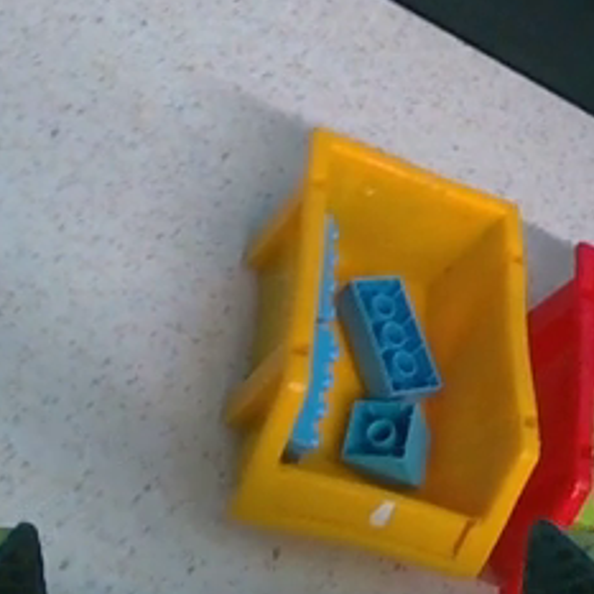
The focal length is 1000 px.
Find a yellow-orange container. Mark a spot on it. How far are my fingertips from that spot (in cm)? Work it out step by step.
Where the fingertips would meet: at (286, 582), depth: about 9.3 cm
Yellow-orange container: at (411, 225), depth: about 51.2 cm
Ahead = object depth - fingertip depth = 51.2 - 9.3 = 41.9 cm
Right of the fingertips: about 7.0 cm
Down from the fingertips: about -3.0 cm
Total distance = sqrt(ahead^2 + right^2 + down^2) = sqrt(41.9^2 + 7.0^2 + (-3.0)^2) = 42.6 cm
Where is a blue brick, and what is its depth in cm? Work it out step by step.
Position in the image: (378, 314)
Edges: (363, 279), (407, 399)
Size in the image = sqrt((407 - 363)^2 + (399 - 279)^2) = 128 px
True size: about 6.8 cm
Depth = focal length * true size / size in the image = 1000 * 6.8 / 128 = 53.1 cm
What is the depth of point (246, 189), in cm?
54.4
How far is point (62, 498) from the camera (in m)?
0.410
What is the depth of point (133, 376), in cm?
45.4
